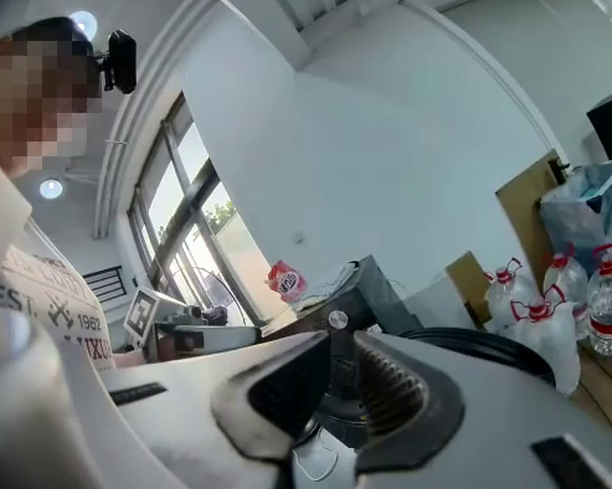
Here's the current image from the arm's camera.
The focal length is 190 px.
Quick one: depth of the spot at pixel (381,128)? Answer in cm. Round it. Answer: 104
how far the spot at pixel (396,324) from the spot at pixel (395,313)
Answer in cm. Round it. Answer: 8
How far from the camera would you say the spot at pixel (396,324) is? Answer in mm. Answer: 635
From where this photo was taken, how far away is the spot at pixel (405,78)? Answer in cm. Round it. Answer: 90
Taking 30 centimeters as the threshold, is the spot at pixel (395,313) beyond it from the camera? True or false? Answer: True
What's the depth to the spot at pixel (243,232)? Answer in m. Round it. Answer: 2.17
